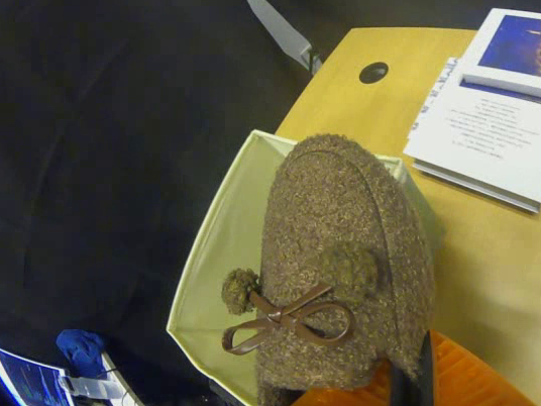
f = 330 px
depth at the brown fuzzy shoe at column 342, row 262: 118mm
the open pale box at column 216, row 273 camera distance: 380mm
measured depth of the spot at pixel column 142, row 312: 981mm
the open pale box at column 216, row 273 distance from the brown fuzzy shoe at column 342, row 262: 285mm
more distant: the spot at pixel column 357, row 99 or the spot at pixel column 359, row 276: the spot at pixel column 357, row 99
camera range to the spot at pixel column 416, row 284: 115mm
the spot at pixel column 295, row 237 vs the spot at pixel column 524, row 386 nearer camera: the spot at pixel column 295, row 237
